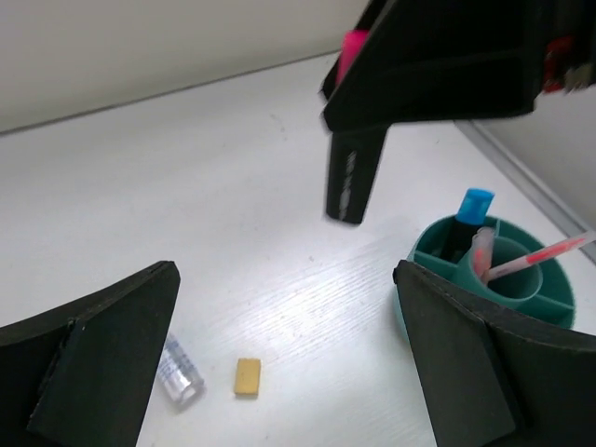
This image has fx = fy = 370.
<question>Say the organiser @ [531, 289] is blown rightward. Does it drift toward the edge or the middle of the image? Return JSON.</question>
<answer>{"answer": "the edge"}</answer>
<question>If the robot was trying to centre the organiser @ [531, 289], did its aim overshoot to the right? Return JSON.</question>
<answer>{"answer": "no"}</answer>
